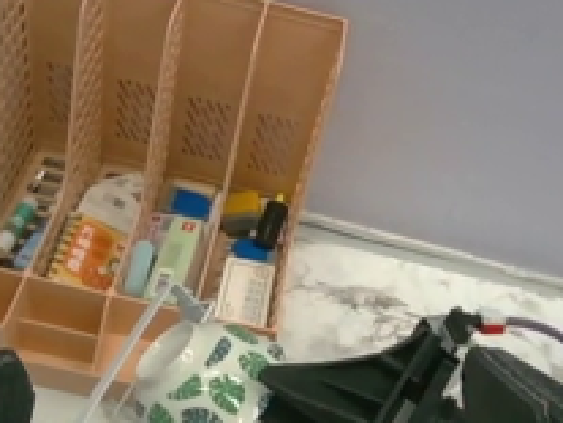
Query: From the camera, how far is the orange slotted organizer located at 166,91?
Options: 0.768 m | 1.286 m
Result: 0.768 m
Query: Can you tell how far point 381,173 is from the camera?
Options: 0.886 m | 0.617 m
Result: 0.886 m
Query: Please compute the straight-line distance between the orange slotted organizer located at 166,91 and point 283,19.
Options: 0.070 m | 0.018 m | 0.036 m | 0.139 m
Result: 0.139 m
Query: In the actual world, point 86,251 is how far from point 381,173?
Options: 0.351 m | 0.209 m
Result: 0.351 m
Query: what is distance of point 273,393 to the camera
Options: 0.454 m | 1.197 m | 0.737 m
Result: 0.454 m
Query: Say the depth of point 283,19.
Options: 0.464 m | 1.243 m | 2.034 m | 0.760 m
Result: 0.760 m
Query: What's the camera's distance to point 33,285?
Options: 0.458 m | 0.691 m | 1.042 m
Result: 0.691 m
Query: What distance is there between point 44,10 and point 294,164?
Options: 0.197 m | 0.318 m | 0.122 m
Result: 0.318 m
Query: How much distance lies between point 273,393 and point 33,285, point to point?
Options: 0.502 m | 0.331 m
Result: 0.331 m
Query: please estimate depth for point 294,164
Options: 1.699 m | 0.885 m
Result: 0.885 m
